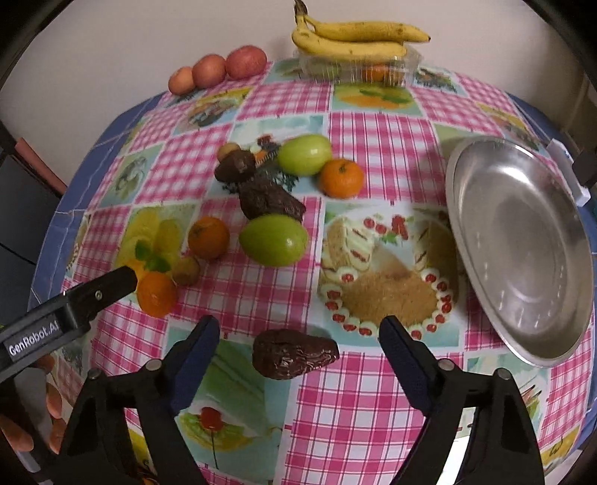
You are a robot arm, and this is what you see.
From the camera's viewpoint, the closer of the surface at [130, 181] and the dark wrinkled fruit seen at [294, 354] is the dark wrinkled fruit seen at [294, 354].
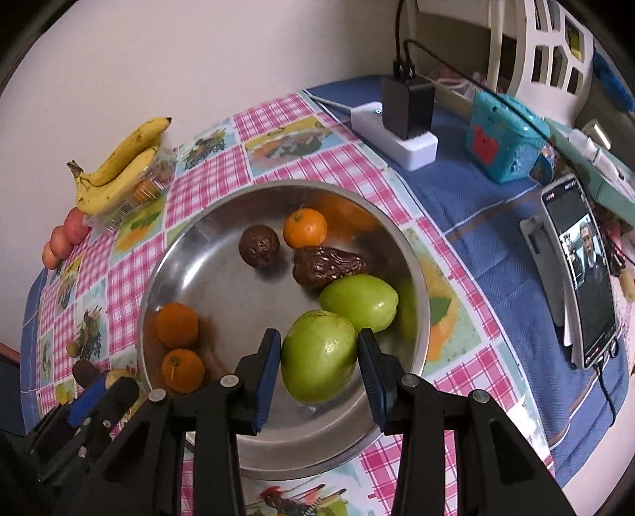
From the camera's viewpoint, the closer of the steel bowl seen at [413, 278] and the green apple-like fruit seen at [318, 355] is the green apple-like fruit.
